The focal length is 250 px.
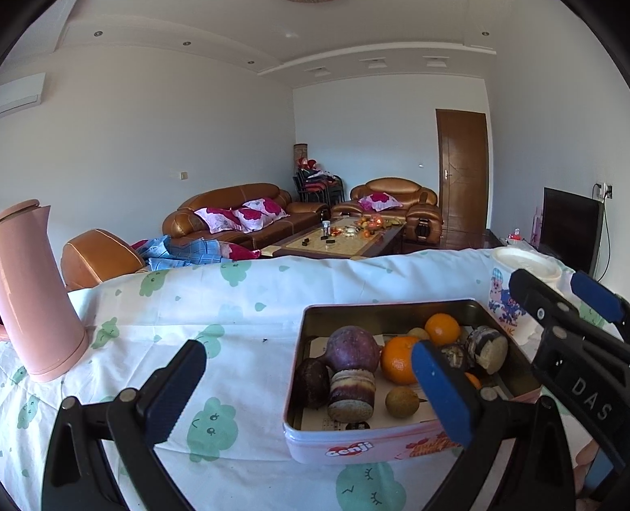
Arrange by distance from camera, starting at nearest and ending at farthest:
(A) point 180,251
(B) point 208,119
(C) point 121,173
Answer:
(A) point 180,251 < (C) point 121,173 < (B) point 208,119

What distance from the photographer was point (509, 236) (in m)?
1.689

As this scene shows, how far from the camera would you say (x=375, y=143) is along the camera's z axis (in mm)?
3916

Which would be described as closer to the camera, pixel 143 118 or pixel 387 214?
pixel 143 118

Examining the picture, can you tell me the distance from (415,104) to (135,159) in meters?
4.174

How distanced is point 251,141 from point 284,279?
12.284ft

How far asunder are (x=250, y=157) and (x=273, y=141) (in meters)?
0.672

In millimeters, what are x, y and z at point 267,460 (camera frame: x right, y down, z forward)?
(-34, 147, 131)

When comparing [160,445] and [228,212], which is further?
[228,212]

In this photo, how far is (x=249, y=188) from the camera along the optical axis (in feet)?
10.565

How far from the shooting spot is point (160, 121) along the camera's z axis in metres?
2.092

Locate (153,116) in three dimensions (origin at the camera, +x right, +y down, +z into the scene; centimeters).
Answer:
(-176.2, -159.3, 199.9)

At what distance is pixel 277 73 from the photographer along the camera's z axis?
3.346m

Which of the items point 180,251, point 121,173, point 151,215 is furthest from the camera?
point 151,215

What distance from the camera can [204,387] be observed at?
7.81 inches

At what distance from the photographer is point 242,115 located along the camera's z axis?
10.544ft

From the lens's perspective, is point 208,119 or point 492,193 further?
point 492,193

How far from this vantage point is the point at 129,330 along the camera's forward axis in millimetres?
268

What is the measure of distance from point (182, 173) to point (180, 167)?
80mm

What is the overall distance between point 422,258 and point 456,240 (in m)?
3.679

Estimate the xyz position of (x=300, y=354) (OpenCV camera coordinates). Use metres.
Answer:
(-0.012, 0.084, 0.199)

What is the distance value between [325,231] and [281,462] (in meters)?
1.846

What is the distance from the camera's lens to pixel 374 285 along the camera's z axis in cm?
31.1
